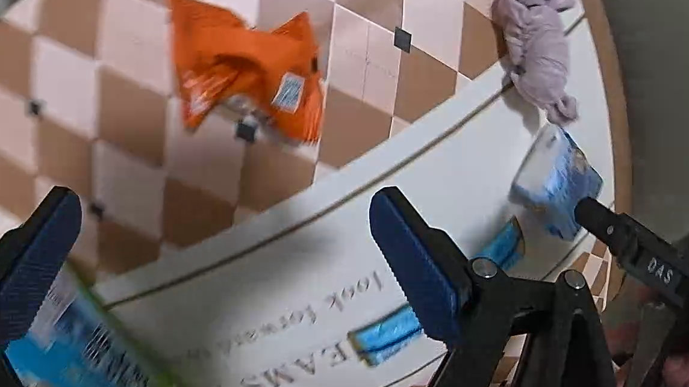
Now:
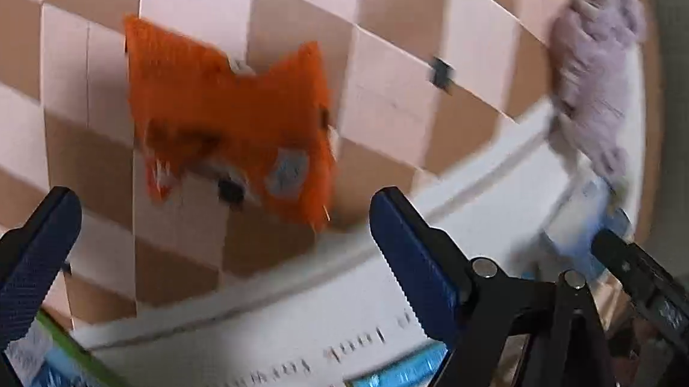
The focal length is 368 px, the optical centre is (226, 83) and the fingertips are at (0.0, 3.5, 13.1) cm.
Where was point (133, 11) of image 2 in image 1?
out of view
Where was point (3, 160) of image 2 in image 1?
[57, 113]
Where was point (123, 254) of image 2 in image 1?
[153, 194]
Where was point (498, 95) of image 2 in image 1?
[455, 59]
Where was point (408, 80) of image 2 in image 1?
[378, 44]
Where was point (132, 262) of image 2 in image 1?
[161, 201]
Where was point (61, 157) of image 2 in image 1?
[110, 105]
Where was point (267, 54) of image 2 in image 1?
[272, 20]
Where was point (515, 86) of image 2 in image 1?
[468, 51]
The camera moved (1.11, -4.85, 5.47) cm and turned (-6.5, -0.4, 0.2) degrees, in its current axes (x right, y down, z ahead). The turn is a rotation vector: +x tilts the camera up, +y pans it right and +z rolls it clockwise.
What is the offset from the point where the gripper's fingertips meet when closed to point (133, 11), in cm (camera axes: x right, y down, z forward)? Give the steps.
Same point in image 1: out of view, so can't triangulate
Estimated depth ≈ 15.7 cm
Right of the camera ≈ -4.1 cm
Down from the camera ≈ -3.2 cm
Offset = (right, down, depth) − fingertips = (-4.1, -3.2, 15.7) − (0.0, 3.5, 13.1) = (-4.1, -6.7, 2.6) cm
Is that point where the fingertips would close? no
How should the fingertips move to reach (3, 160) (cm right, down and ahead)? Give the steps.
Same point in image 1: (57, 113)
Lens distortion: too large to triangulate
Estimated depth ≈ 17.5 cm
Right of the camera ≈ -12.4 cm
Down from the camera ≈ 4.3 cm
Offset = (right, down, depth) − fingertips = (-12.4, 4.3, 17.5) − (0.0, 3.5, 13.1) = (-12.4, 0.8, 4.4) cm
Is that point where the fingertips would close? no
